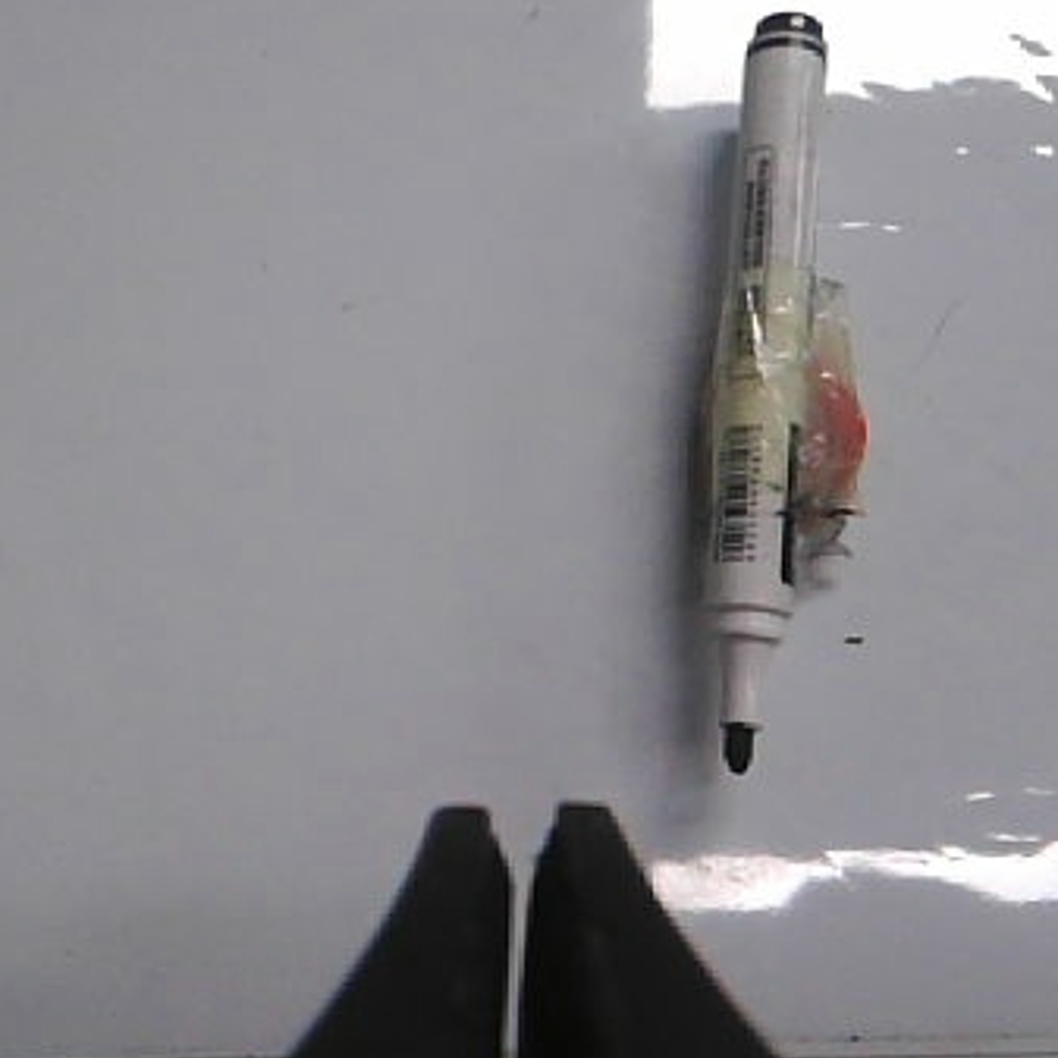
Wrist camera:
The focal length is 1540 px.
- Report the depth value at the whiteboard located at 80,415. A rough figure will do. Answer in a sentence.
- I'd estimate 287 mm.
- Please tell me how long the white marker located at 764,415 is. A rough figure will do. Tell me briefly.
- Around 135 mm, longest side.
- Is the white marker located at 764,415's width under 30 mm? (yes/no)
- Yes.
